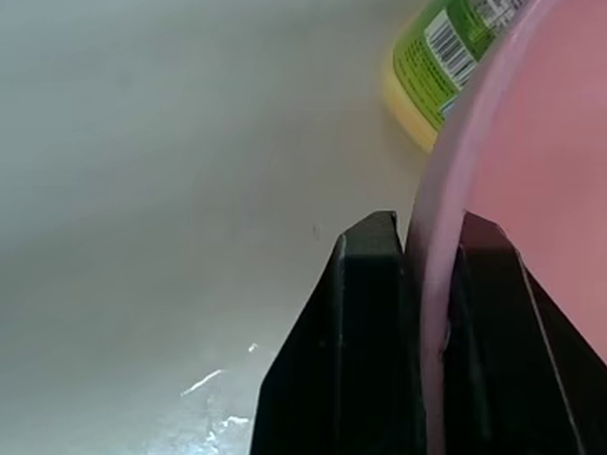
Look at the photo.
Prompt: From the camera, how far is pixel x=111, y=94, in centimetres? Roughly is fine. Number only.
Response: 26

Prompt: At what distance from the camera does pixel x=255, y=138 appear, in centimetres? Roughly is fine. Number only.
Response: 27

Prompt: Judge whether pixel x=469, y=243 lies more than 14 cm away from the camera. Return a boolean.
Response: false

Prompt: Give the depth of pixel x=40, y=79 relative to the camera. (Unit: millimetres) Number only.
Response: 257

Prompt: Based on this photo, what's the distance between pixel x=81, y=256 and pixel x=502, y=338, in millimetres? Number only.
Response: 213

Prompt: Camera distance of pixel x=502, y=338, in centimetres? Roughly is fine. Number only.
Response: 6

